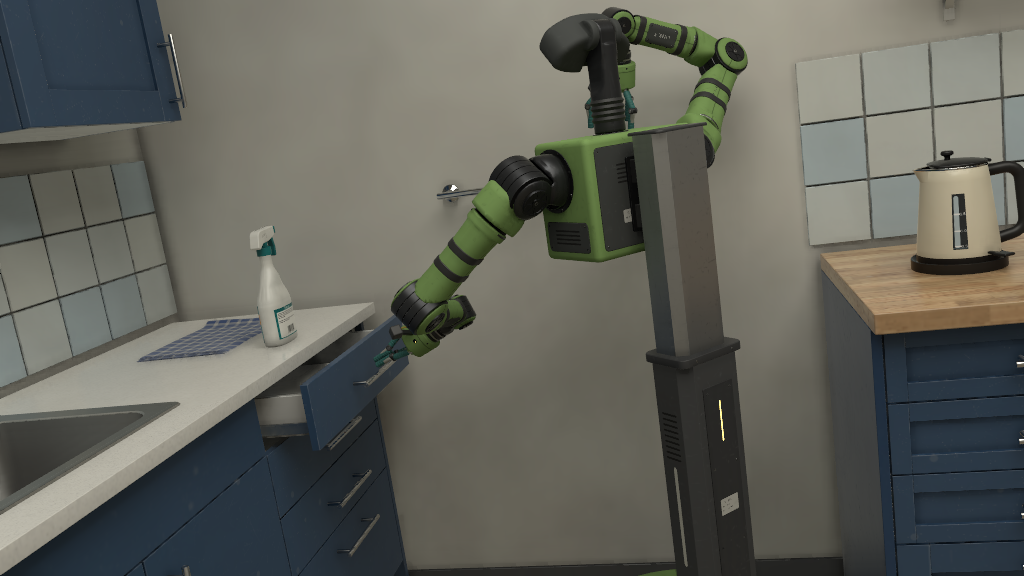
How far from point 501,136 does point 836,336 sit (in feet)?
3.151

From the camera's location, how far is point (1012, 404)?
1.550 m

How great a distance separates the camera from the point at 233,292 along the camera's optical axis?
2.464 m

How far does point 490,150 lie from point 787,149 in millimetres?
745

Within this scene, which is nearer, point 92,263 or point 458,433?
point 92,263

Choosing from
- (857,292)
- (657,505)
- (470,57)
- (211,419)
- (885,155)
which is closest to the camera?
(211,419)

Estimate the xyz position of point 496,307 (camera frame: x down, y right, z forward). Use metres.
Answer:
(0.053, -0.042, 2.321)

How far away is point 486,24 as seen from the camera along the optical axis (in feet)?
7.104

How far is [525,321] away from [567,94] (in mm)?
609

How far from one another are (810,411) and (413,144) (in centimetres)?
125.4

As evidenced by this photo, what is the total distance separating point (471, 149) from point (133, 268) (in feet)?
3.216

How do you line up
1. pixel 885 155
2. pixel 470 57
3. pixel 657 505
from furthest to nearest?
1. pixel 657 505
2. pixel 470 57
3. pixel 885 155

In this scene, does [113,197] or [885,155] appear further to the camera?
[113,197]

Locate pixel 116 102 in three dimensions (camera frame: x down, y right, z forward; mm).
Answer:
(-396, -845, 1823)

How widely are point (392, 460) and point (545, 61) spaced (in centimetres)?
120.2

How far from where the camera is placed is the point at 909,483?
161.6 cm

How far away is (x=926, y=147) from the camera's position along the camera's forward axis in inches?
79.70

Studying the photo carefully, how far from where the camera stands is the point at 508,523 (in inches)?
96.61

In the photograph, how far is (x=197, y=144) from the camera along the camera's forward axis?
238.7cm

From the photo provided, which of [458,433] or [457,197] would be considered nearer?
[457,197]

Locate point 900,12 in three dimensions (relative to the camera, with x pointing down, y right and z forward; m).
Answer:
(-0.639, 0.901, 1.980)

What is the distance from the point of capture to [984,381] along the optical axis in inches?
61.06

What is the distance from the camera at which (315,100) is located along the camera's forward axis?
229.4cm
